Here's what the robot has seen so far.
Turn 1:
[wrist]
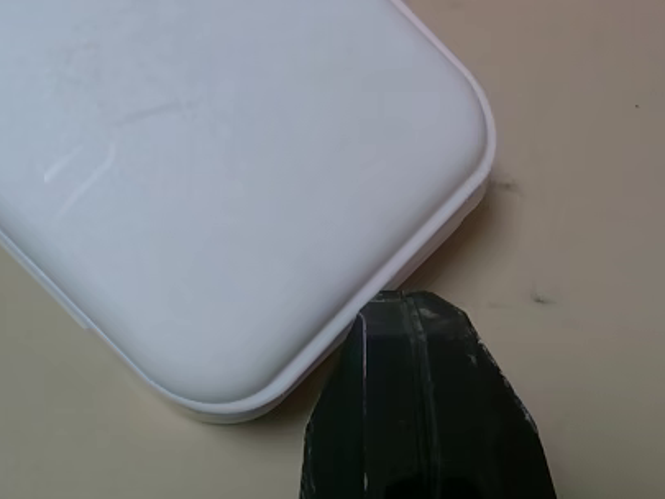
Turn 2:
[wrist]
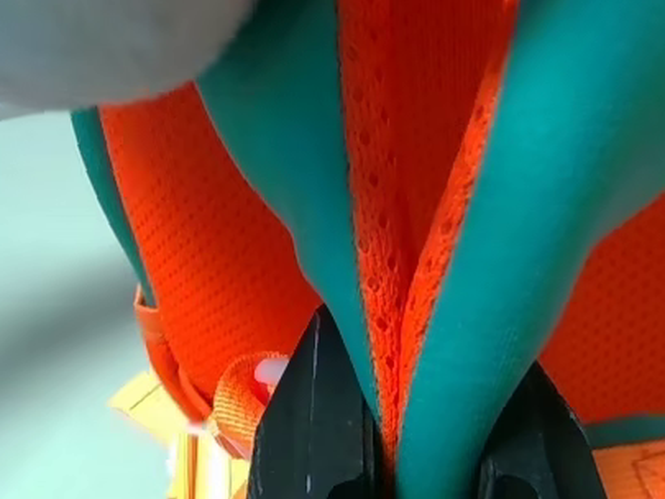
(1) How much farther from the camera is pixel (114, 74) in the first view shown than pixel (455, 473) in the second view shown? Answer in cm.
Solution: 5.6
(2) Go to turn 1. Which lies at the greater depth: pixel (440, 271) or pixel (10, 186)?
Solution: pixel (440, 271)
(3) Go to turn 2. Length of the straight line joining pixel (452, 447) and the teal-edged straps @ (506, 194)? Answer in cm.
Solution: 3.2
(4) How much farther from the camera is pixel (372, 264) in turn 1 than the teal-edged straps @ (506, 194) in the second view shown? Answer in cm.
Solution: 5.6
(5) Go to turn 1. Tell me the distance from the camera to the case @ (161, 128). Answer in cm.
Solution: 13.0
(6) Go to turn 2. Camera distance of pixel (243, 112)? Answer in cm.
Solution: 7.9
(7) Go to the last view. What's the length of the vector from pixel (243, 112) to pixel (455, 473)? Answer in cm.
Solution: 5.1
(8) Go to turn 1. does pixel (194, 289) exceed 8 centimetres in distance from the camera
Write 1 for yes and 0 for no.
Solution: 1
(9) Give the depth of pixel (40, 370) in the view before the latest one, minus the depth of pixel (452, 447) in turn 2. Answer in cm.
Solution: 5.9
